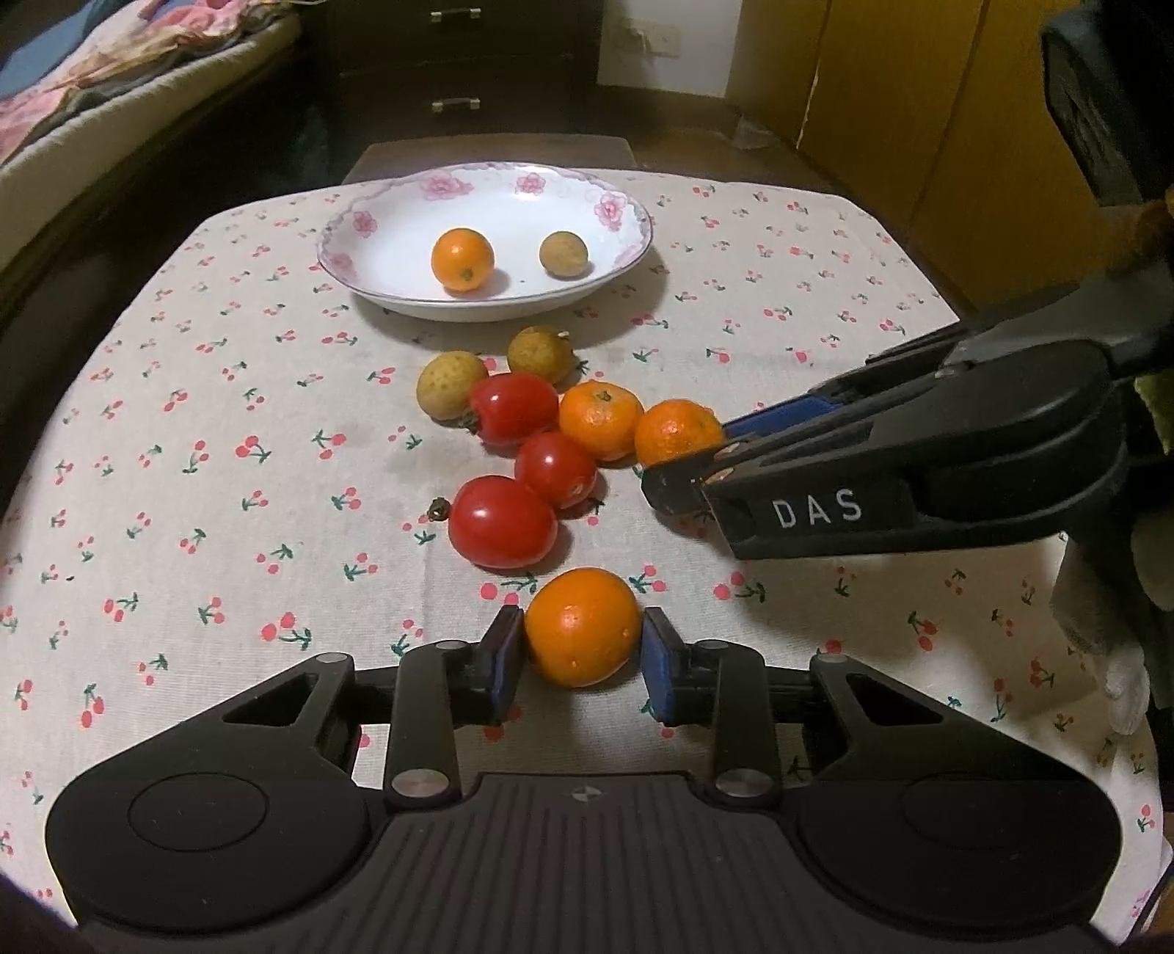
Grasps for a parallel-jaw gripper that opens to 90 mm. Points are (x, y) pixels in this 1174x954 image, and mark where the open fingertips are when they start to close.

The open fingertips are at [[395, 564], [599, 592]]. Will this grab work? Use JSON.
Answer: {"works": false, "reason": "slips"}

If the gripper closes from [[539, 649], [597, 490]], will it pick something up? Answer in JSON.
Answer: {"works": false, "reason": "slips"}

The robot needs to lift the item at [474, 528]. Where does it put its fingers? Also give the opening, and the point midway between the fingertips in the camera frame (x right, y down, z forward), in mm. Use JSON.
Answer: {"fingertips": [[420, 498], [600, 577]], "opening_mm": 70, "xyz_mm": [-28, 14, 186]}

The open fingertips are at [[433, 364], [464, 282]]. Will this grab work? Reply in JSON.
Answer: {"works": false, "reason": "finger_hits_object"}

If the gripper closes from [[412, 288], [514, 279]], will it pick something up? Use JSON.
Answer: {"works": true}

